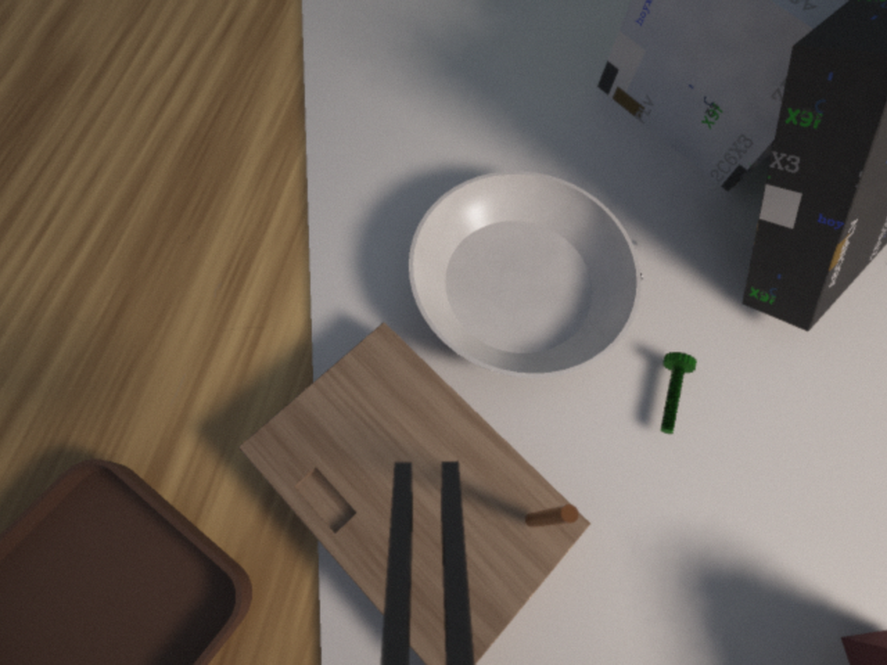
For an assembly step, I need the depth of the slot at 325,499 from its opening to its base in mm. about 3 mm
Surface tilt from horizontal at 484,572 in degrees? about 0 deg
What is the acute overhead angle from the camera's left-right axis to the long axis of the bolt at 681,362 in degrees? about 70 deg
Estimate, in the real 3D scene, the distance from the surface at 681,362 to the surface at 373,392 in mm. about 141 mm
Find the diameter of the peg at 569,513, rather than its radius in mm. about 5 mm
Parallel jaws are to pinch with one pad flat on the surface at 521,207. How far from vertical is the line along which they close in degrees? about 41 deg
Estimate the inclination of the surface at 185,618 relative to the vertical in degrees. about 90 deg
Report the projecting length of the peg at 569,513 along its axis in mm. about 56 mm
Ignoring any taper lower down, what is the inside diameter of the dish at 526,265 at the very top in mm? about 106 mm
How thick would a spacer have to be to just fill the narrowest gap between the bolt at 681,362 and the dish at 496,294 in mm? about 25 mm
